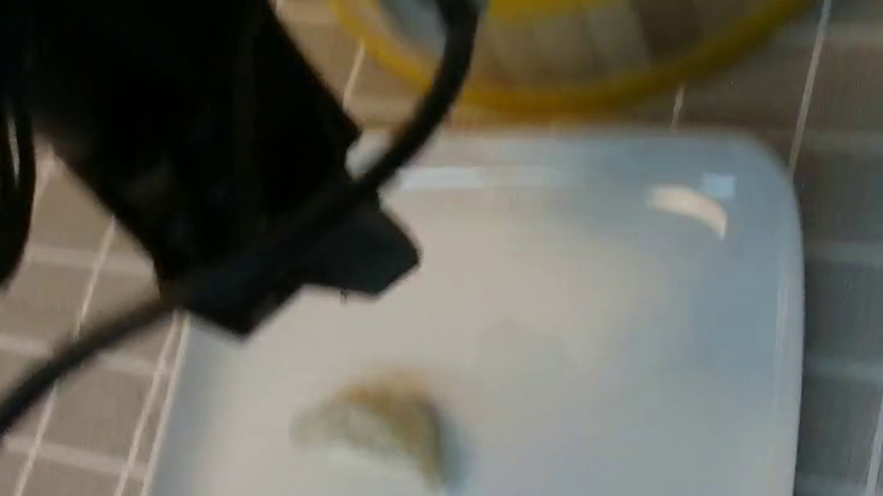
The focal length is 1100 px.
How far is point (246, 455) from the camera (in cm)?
42.2
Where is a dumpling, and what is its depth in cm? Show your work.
Pixel: (379, 428)
Endpoints: (373, 456), (397, 382)
Size in pixels = √((397 − 373)² + (456 − 382)²) = 78 px
Physical size ≈ 3.0 cm
Depth = focal length × physical size / size in pixels = 1100 × 3.0 / 78 = 42.3 cm
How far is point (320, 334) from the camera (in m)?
0.427
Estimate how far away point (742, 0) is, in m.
0.390
